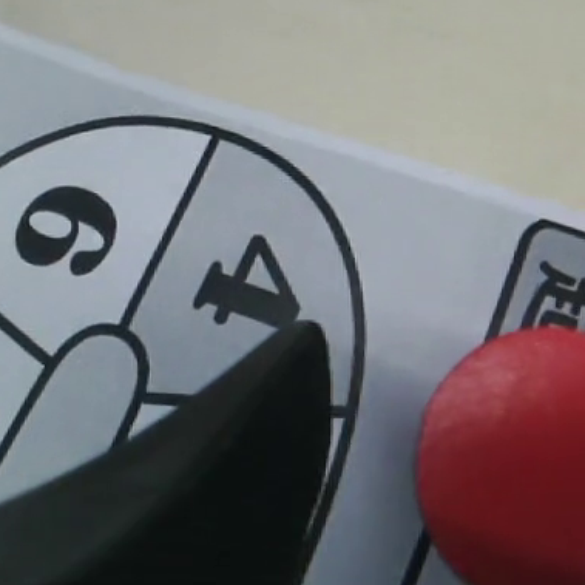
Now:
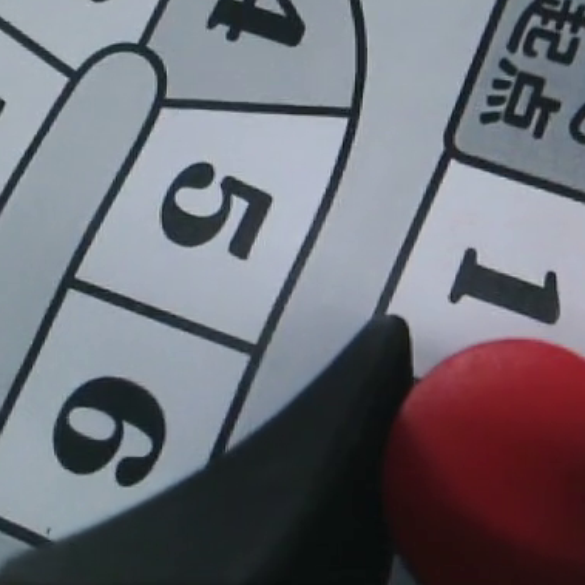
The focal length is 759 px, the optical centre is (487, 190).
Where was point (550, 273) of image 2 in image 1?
out of view
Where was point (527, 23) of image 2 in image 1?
[540, 305]
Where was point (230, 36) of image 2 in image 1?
[218, 317]
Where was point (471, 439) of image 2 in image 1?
out of view
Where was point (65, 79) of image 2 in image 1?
[40, 367]
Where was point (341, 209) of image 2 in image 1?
[334, 533]
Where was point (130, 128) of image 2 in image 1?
[106, 428]
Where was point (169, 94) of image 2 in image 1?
[150, 387]
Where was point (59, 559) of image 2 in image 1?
on the gripper
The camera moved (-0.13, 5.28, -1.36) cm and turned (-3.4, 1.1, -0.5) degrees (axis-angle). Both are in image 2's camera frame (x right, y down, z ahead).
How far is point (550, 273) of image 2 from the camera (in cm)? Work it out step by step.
Match in image 1: out of view, so can't triangulate
Depth by eye ≈ 15.6 cm
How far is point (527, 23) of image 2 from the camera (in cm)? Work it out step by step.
Match in image 1: (540, 305)
Lens distortion: small
Corrected for the turn = (540, 305) rotated by (3.4, -1.1, 0.5) degrees = (524, 260)
Parallax in y = 260 - 23 = 237 px
Pixels from centre = 260 - 190 = 70 px
Depth = (focal length * move down - pixels from centre * move ahead) / parallax = (759 * 5.28 - 70 * (-1.36)) / 237 = (4007.52 - (-95.2)) / 237 = 4102.72 / 237 = 17.3 cm
